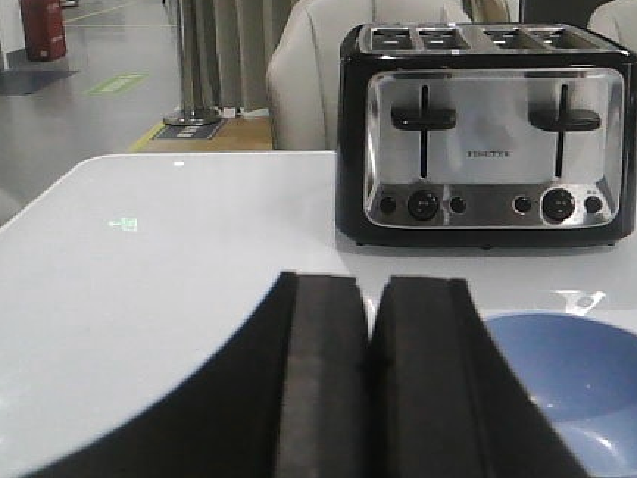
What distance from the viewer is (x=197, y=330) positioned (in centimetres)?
53.9

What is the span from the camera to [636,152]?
1.959 feet

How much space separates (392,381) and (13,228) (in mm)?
708

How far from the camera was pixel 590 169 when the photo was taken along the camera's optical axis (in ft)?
1.977

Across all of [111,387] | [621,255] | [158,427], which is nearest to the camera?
[158,427]

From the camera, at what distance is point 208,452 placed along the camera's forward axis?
73 millimetres

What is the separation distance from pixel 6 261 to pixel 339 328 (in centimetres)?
62.3

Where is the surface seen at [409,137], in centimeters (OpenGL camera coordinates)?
(7.7, 8.5, -59.8)

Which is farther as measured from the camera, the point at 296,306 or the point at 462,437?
the point at 296,306

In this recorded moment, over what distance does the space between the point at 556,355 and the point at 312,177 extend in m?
0.472

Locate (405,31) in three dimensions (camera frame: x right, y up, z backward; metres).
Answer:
(0.090, 0.217, -0.734)

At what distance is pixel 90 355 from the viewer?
0.515m

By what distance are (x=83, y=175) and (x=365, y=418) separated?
844 mm

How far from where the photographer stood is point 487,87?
580 millimetres

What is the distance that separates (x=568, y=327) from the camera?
42.0 centimetres

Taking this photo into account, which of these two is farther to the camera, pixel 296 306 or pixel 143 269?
pixel 143 269

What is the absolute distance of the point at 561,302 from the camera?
0.553m

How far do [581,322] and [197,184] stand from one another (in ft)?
1.699

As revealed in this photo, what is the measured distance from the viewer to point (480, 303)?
0.557 metres

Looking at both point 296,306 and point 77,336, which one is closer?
point 296,306

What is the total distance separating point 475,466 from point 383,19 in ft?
5.000

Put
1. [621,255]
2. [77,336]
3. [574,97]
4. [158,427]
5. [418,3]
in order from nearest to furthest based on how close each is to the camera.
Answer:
[158,427], [77,336], [574,97], [621,255], [418,3]

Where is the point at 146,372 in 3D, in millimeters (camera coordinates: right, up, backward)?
(-110, -85, -491)
